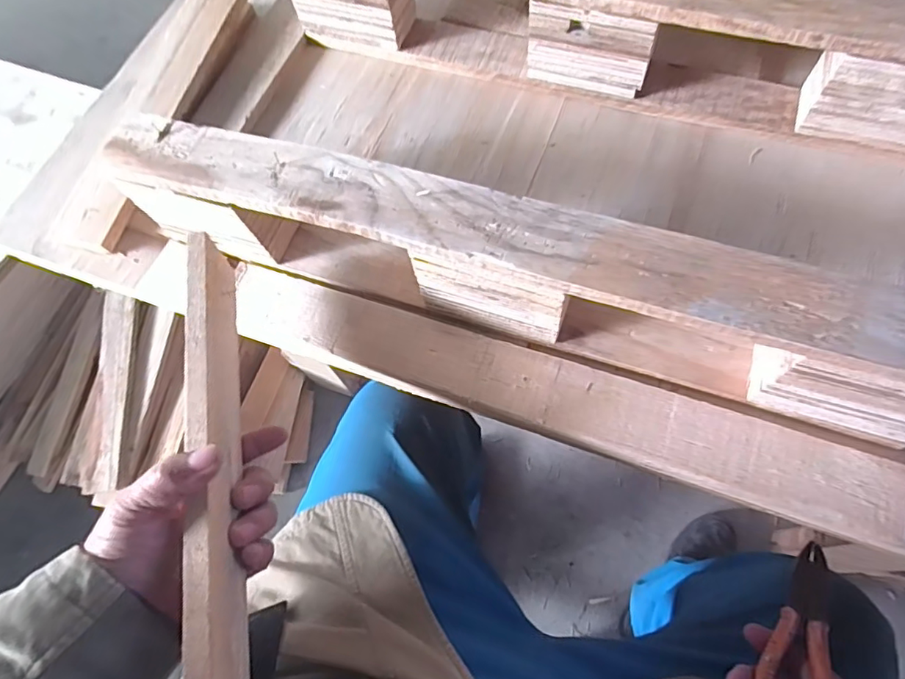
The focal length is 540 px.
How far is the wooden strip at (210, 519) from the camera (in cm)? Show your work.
Edges: (213, 243), (213, 678)
Physical size: about 29.8 cm
Size in pixels = 678 - 243 = 435 px
Depth = focal length * physical size / size in pixels = 540 * 29.8 / 435 = 37.0 cm
